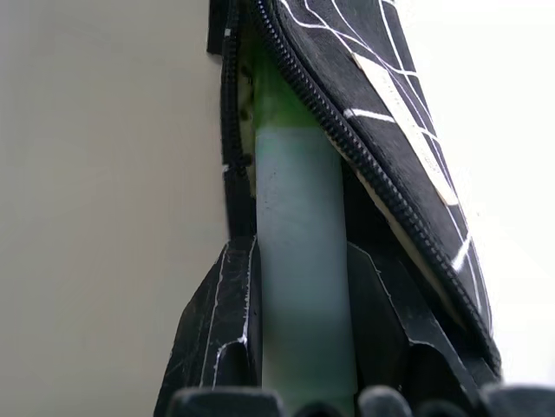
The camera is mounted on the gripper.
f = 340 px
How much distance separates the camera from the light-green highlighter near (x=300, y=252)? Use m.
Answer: 0.085 m
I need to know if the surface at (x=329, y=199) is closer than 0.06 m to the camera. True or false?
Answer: false
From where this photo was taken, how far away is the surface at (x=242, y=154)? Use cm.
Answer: 10.3 cm
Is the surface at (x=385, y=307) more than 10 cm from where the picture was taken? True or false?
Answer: false
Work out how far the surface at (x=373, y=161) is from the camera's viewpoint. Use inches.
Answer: 2.6 in
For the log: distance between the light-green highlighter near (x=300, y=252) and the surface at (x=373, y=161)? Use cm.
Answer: 3.0 cm
